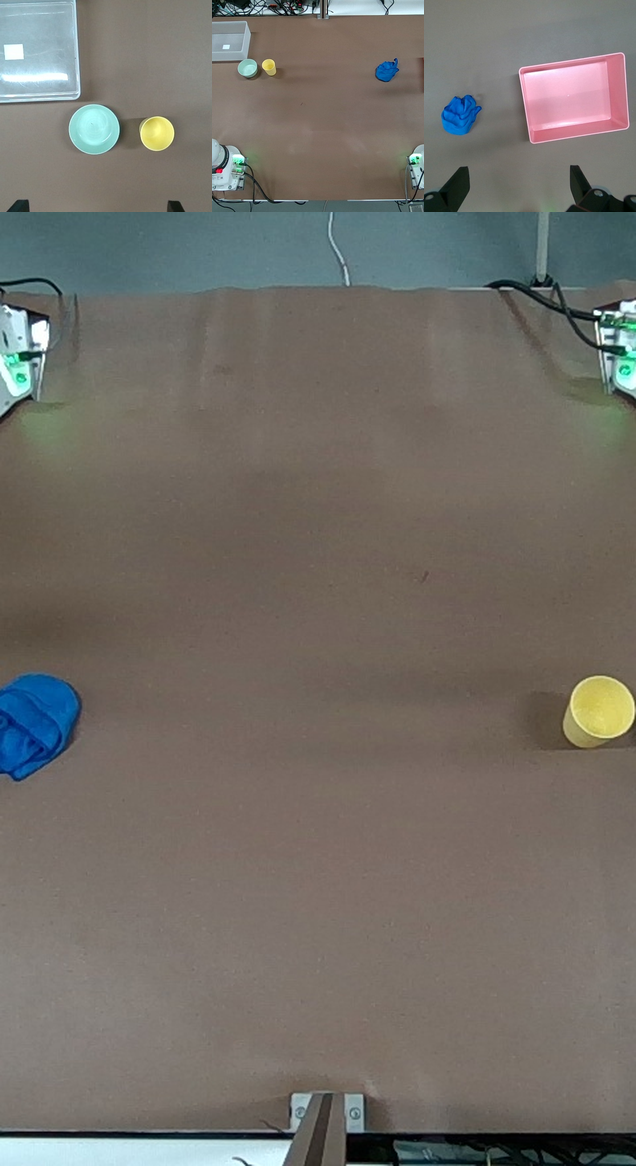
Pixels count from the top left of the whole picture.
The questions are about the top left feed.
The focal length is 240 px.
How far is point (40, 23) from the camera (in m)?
0.57
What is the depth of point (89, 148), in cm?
59.5
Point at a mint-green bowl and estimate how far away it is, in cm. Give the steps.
Position in the image: (94, 129)
Endpoints: (69, 129), (120, 129)
Size in pixels = 120 − 69 = 51 px
Real size ≈ 12.2 cm
Distance from the camera = focal length × real size ÷ size in pixels = 240 × 12.2 ÷ 51 = 57.4 cm
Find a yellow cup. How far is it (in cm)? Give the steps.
Position in the image: (157, 133)
Endpoints: (153, 117), (161, 150)
Size in pixels = √((161 − 153)² + (150 − 117)²) = 34 px
Real size ≈ 8.1 cm
Distance from the camera = focal length × real size ÷ size in pixels = 240 × 8.1 ÷ 34 = 57.2 cm
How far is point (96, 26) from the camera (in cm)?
57.4
